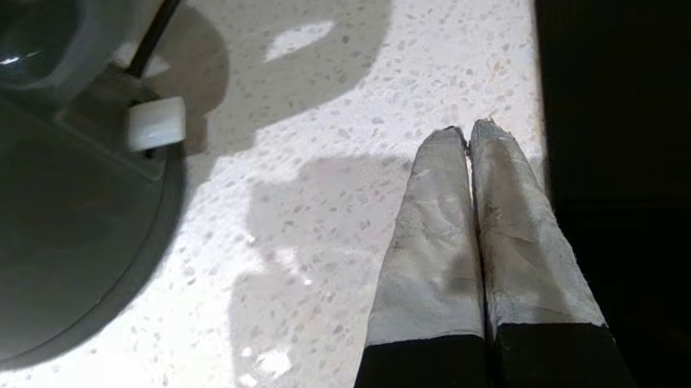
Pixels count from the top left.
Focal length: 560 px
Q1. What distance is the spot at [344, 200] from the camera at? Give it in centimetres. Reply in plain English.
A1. The camera is 22.3cm from the spot at [344, 200].

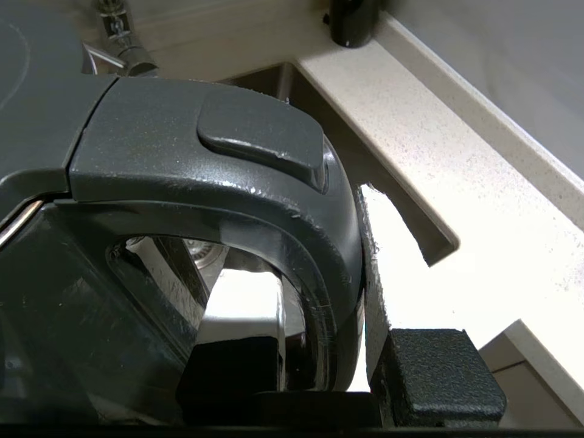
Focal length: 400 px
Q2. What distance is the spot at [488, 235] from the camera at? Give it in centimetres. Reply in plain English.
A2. The camera is 49.7cm from the spot at [488, 235].

